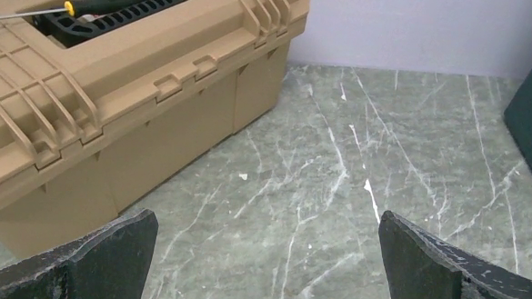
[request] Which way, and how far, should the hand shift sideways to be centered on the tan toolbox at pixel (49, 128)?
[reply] 17.2 cm to the left
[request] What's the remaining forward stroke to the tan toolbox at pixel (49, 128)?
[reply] roughly 12.9 cm
